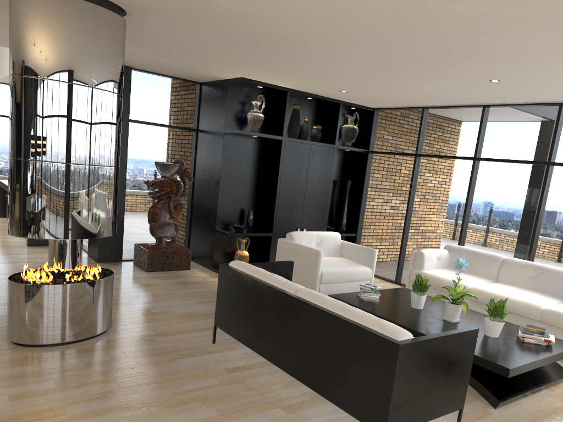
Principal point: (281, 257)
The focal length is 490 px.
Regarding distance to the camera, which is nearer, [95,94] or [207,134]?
[95,94]

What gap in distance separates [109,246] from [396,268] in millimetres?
4399

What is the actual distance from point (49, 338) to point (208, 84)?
182 inches

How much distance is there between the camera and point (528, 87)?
5103 millimetres

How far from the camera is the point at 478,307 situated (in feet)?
18.5

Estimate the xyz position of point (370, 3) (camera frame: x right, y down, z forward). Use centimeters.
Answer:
(57, -164, 312)

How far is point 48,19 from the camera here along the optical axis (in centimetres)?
344

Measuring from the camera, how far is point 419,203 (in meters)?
7.41

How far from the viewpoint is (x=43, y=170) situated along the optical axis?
3635mm

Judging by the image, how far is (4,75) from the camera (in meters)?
9.65

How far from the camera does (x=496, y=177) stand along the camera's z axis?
643cm

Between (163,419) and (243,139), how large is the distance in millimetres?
4838

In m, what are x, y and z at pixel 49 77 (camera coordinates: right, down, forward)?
(-1.68, -1.31, 3.52)

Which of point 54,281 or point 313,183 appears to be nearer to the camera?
point 54,281

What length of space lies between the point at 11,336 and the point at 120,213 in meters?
3.33

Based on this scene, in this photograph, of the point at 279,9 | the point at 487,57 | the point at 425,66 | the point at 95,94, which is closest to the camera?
the point at 279,9

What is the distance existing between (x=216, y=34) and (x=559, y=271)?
4.47 m

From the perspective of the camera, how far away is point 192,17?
12.8ft

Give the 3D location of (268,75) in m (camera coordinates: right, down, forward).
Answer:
(-0.17, -2.29, 6.11)

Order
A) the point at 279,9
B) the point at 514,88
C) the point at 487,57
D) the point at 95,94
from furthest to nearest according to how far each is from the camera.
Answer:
1. the point at 514,88
2. the point at 487,57
3. the point at 95,94
4. the point at 279,9

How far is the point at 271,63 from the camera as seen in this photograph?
5.35m

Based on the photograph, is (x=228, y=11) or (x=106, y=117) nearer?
(x=228, y=11)

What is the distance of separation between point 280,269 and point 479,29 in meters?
2.54
